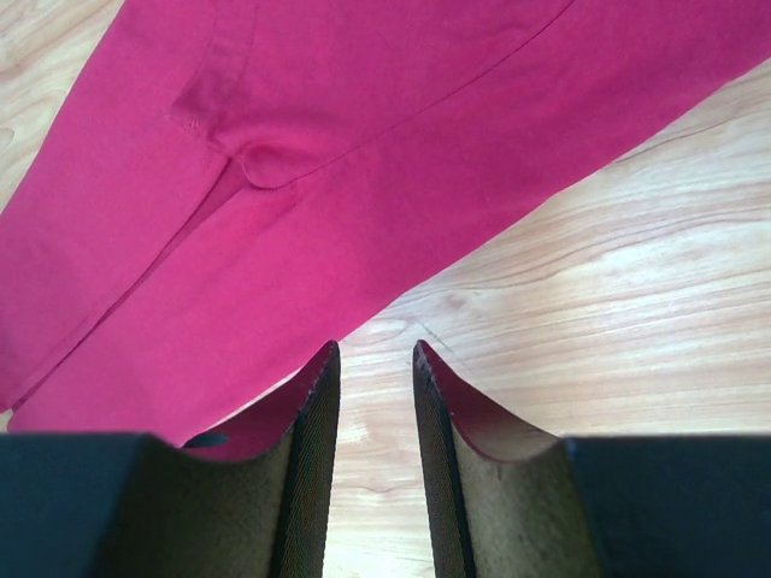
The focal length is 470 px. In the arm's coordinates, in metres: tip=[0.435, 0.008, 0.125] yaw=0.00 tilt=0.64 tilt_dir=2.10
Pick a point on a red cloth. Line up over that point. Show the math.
Red cloth: pixel (354, 143)
Spot straight below the gripper: (448, 266)
Error right in the picture ~ -0.048 m
Error up in the picture ~ 0.060 m
Picture right, in the arm's axes = (cos(yaw), sin(yaw)) = (cos(0.00), sin(0.00)) = (1.000, 0.000)
Picture up, in the arm's axes = (-sin(yaw), cos(yaw)) = (0.000, 1.000)
Move = error right * picture right + error up * picture up = -0.048 * (1.000, 0.000) + 0.060 * (0.000, 1.000) = (-0.048, 0.060) m
New position = tip + move = (0.435, 0.008) + (-0.048, 0.060) = (0.387, 0.068) m
Distance to move = sqrt((-0.048)**2 + 0.060**2) = 0.077 m
Already lined up (within 0.02 m)? 0.077 >= 0.02, so no
